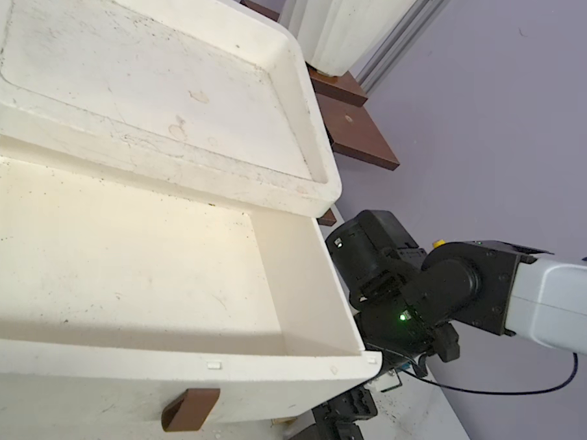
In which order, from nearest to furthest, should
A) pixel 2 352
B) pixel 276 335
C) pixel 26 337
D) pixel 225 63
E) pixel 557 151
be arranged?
pixel 2 352 < pixel 26 337 < pixel 276 335 < pixel 225 63 < pixel 557 151

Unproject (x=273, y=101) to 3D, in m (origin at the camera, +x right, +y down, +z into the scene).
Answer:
(-0.023, -0.104, 0.419)

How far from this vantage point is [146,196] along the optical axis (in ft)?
1.126

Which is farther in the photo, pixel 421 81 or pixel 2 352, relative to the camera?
pixel 421 81

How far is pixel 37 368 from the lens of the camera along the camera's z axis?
0.540 feet

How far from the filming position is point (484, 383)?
730mm

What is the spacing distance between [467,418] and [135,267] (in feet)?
2.053

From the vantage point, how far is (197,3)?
38.2 cm

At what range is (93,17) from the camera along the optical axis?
12.48 inches

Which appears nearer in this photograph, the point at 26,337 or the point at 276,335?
the point at 26,337

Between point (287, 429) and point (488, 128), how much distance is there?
0.522 metres

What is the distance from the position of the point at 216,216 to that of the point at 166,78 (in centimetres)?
11.9

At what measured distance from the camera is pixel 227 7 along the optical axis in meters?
0.397

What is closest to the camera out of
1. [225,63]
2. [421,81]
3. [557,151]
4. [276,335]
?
[276,335]

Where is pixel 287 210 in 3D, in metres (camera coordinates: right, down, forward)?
(-0.008, -0.007, 0.343)

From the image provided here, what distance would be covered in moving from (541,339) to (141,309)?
27.6cm

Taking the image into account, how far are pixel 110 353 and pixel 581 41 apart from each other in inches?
28.54

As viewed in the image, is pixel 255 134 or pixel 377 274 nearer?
pixel 255 134

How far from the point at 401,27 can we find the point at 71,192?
2.312 ft

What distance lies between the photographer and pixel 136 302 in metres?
0.284

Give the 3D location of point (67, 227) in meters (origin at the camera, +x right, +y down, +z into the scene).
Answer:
(-0.159, 0.005, 0.280)

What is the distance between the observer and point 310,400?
0.297 m

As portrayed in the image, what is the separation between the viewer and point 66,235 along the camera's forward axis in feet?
0.904
